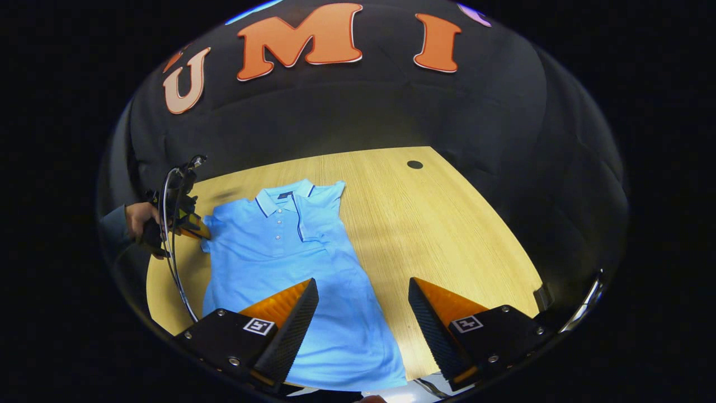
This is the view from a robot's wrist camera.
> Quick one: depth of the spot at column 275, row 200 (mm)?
Around 419 mm.
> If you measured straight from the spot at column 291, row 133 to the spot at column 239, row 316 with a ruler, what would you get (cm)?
Close to 56.5 cm.
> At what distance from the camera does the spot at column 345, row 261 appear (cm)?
I'd estimate 28.6 cm.
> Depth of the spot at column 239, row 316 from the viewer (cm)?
6.3 cm, roughly.
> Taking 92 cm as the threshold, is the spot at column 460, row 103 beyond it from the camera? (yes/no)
no
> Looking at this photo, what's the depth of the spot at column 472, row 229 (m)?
Maybe 0.329 m.
